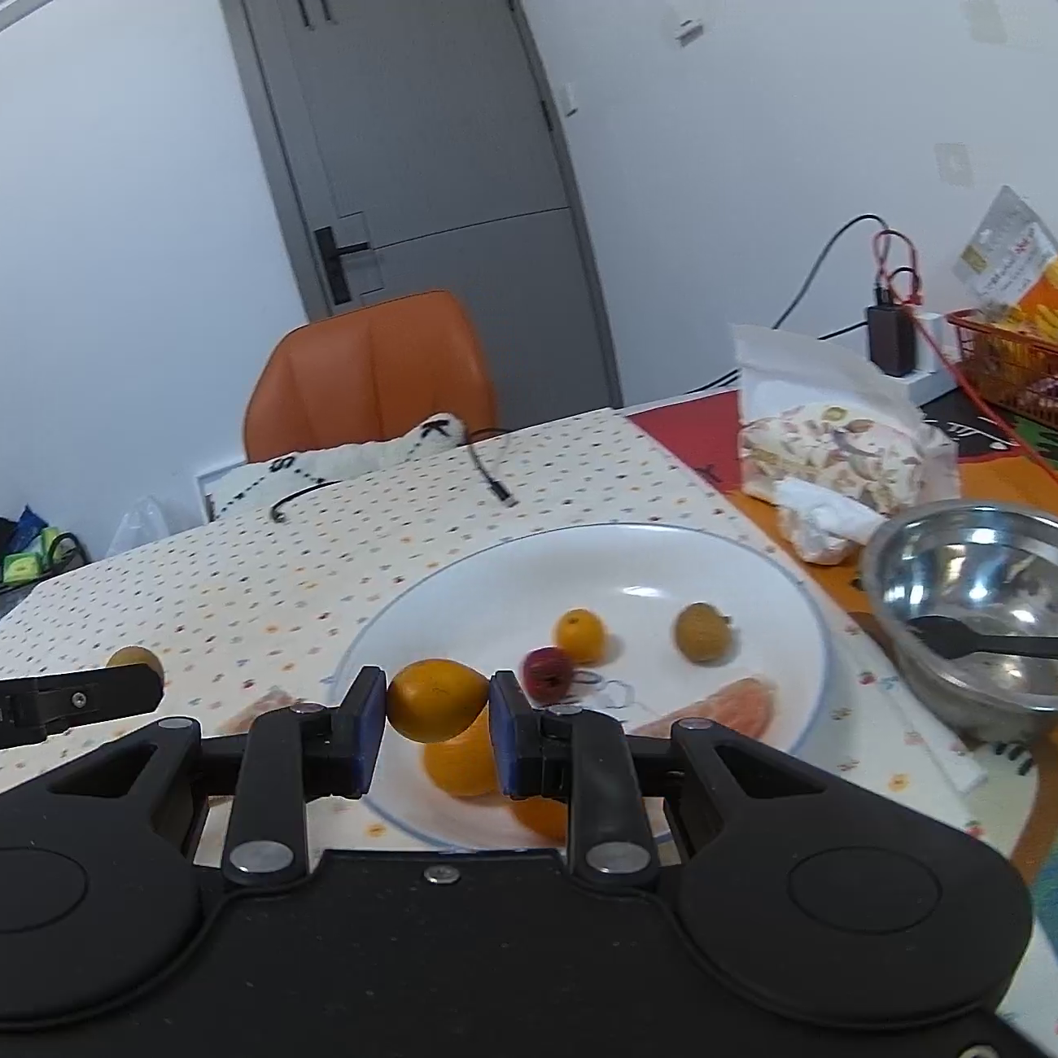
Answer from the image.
> Which of these two is further from the camera: the dark red fruit at (x=548, y=670), the plate at (x=489, y=608)?
(1) the plate
(2) the dark red fruit
(1) the plate
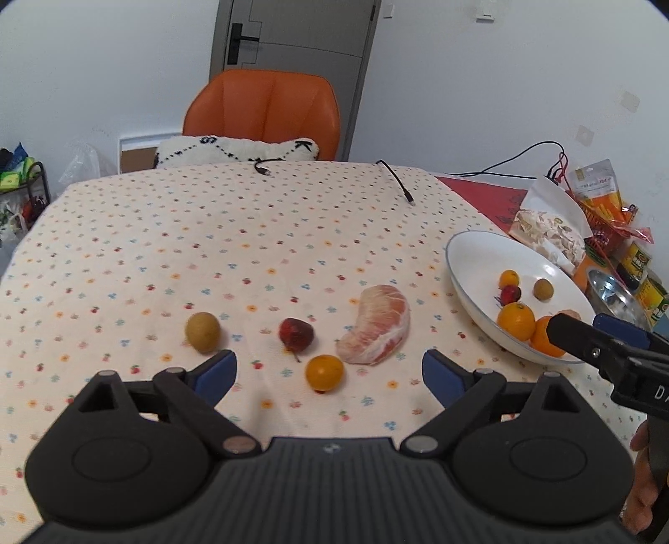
> Which of these two is further from the camera: the round orange at (x=517, y=318), the red fruit at (x=296, y=333)?
(1) the red fruit
(2) the round orange
(2) the round orange
